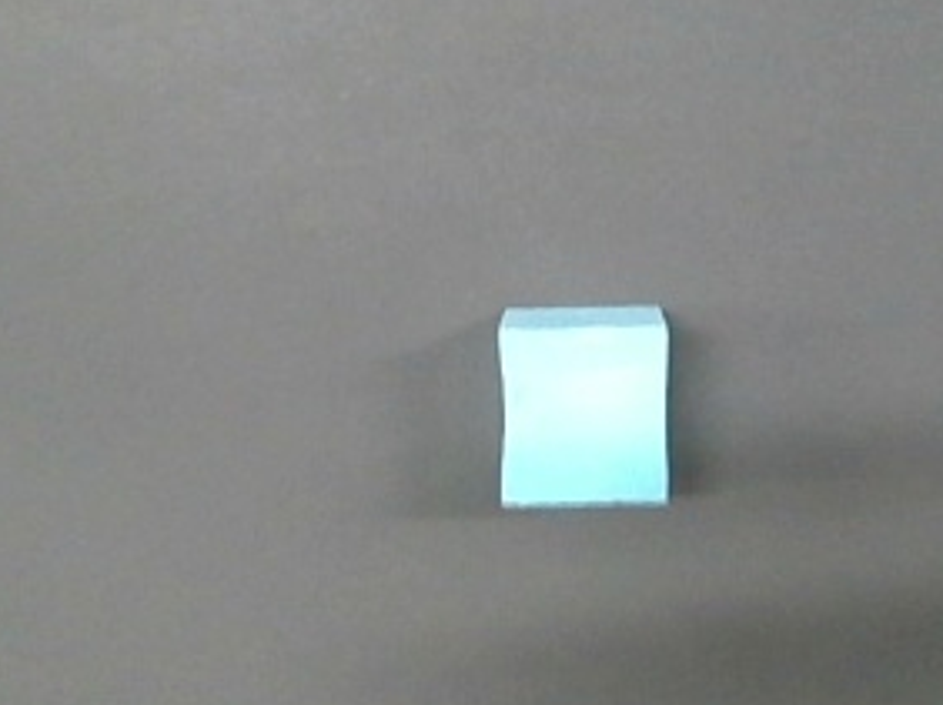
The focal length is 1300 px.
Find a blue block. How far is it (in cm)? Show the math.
Location: (586, 369)
Opposite edges: (506, 407), (663, 407)
Size in pixels = 663 - 506 = 157 px
Real size ≈ 5.3 cm
Distance = focal length · real size / size in pixels = 1300 · 5.3 / 157 = 43.9 cm
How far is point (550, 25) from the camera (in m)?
0.463
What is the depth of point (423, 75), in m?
0.468
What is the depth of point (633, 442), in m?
0.443
